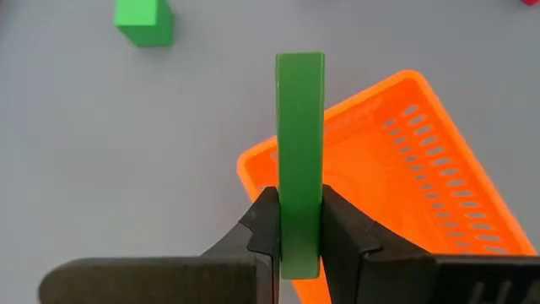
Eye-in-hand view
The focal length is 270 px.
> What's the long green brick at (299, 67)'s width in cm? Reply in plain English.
About 1.3 cm across.
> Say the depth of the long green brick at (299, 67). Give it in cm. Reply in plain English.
It's roughly 7.6 cm from the lens.
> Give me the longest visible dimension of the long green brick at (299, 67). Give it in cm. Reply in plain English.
That's around 7.0 cm.
